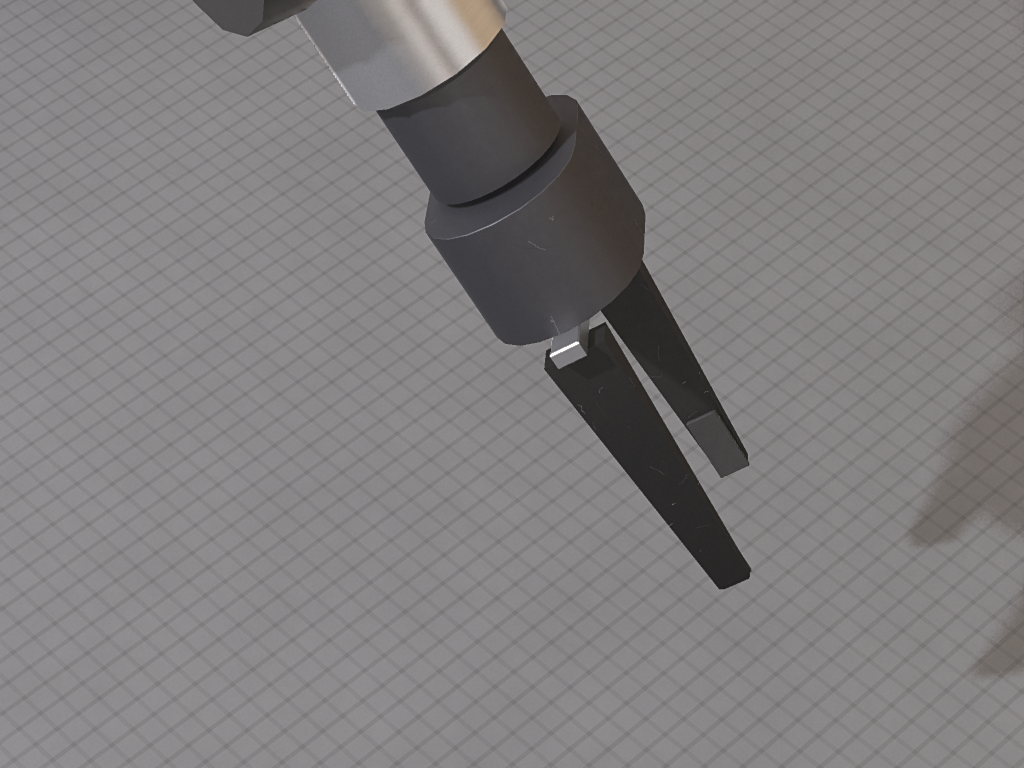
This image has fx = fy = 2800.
the spot at pixel (721, 567) camera range	36.7 inches
estimated depth of the spot at pixel (317, 429)	43.7 inches
depth separation the spot at pixel (623, 274) to the spot at pixel (299, 665)	5.6 inches
the spot at pixel (701, 347) compared to the spot at pixel (689, 371), nearer	the spot at pixel (689, 371)
the spot at pixel (964, 706) depth	40.0 inches
